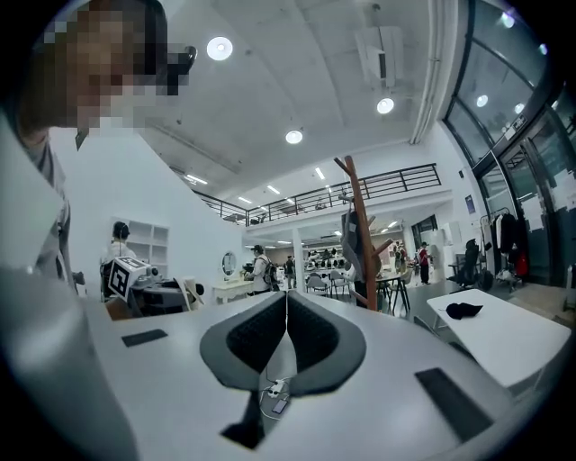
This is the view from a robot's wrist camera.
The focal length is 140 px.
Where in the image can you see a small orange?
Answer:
The camera can't see the small orange from here.
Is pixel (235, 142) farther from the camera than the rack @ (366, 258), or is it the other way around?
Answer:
Pixel (235, 142) lies farther out.
